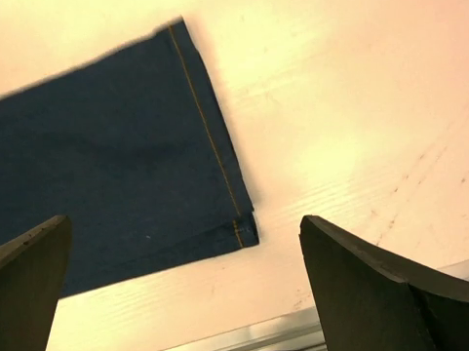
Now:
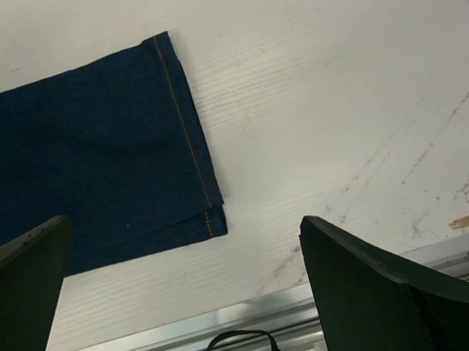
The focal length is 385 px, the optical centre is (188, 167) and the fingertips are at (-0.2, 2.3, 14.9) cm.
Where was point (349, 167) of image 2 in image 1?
[398, 164]
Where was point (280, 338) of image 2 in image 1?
out of view
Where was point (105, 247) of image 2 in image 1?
[125, 260]
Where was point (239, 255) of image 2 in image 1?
[273, 267]
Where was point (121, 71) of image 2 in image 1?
[132, 66]
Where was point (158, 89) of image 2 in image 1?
[175, 84]
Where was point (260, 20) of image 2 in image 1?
[289, 0]
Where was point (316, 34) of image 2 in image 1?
[355, 12]
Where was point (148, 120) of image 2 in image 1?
[166, 119]
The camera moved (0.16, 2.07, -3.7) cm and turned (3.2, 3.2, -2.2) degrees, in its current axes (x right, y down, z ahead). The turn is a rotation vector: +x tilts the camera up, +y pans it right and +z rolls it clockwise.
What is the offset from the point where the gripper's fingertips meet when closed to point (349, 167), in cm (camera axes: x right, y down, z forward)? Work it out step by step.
In image 1: (398, 164)
Lens distortion: small
Corrected for the turn = (398, 164) rotated by (-3.2, -3.2, 2.2) degrees = (371, 193)
Disparity in y = 193 - 167 = 26 px
Pixels from centre = 193 - 167 = 26 px
Depth = (focal length × move down - pixels from centre × move ahead) / disparity = (385 × 2.07 - 26 × (-3.7)) / 26 = (796.95 - (-96.2)) / 26 = 893.15 / 26 = 34.4 cm
Right of the camera ≈ 14.5 cm
Down from the camera ≈ 0.0 cm
Offset = (right, down, depth) - fingertips = (14.5, 0.0, 34.4) - (-0.2, 2.3, 14.9) = (14.7, -2.3, 19.5) cm
Between the fingers? no
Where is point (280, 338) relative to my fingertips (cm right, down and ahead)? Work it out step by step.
In image 1: out of view, so can't triangulate
Estimated depth ≈ 33.0 cm
Right of the camera ≈ 8.0 cm
Down from the camera ≈ 14.8 cm
Offset = (right, down, depth) - fingertips = (8.0, 14.8, 33.0) - (-0.2, 2.3, 14.9) = (8.2, 12.5, 18.1) cm
Between the fingers? no
